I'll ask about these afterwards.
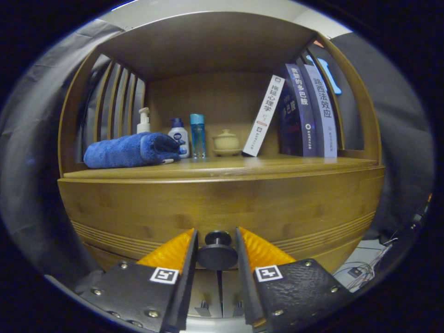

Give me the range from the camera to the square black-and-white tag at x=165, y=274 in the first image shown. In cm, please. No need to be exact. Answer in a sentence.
That's 6 cm.
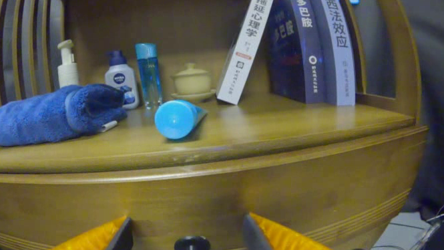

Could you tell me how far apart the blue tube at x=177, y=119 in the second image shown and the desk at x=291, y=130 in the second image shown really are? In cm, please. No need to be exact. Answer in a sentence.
They're about 10 cm apart.
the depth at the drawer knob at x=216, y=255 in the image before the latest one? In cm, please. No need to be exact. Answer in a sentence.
The drawer knob at x=216, y=255 in the image before the latest one sits about 11 cm away.
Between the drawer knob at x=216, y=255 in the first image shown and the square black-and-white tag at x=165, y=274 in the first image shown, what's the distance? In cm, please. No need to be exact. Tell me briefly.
Roughly 6 cm in a straight line.
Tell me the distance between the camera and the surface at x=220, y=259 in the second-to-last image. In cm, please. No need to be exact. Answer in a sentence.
The depth is 11 cm.
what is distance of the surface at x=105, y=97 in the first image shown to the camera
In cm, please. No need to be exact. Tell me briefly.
Looks like 27 cm.
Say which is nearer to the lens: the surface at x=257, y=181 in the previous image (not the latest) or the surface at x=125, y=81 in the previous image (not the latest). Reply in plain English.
The surface at x=257, y=181 in the previous image (not the latest), it seems.
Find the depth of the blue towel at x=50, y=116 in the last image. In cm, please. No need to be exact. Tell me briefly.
About 18 cm from the camera.
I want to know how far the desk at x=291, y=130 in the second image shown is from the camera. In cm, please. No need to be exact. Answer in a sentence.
The desk at x=291, y=130 in the second image shown sits about 18 cm away.
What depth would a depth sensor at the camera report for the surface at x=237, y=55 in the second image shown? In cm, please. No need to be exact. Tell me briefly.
32 cm from the camera.
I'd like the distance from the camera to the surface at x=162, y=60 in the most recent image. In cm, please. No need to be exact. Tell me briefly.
About 46 cm from the camera.
